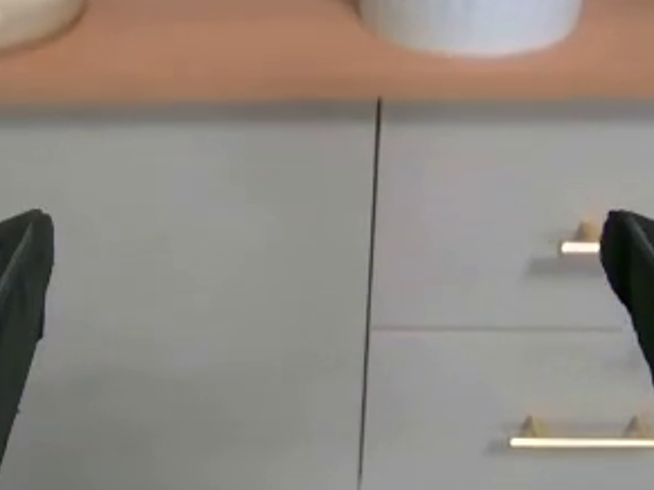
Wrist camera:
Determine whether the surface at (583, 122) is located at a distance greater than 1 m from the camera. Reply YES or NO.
NO
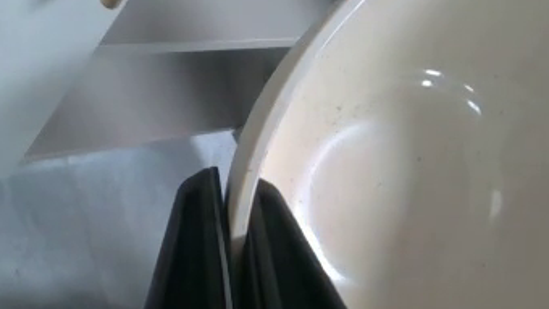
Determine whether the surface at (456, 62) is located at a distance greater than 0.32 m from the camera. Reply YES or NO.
NO
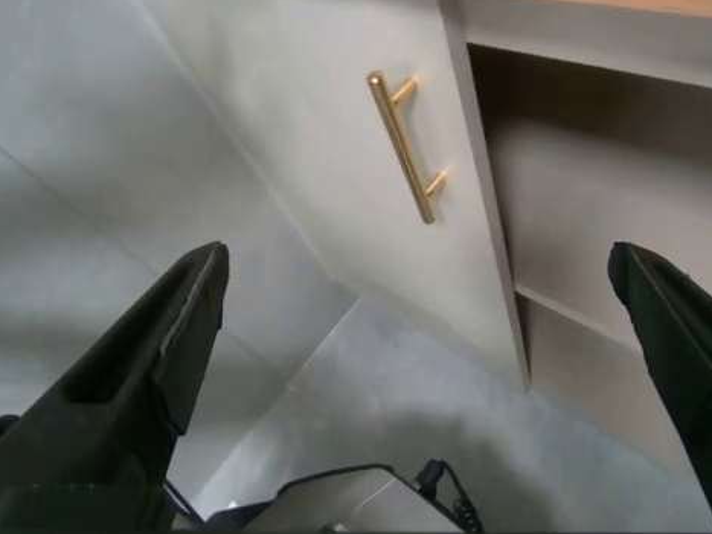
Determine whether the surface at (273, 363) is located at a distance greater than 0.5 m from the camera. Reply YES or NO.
YES
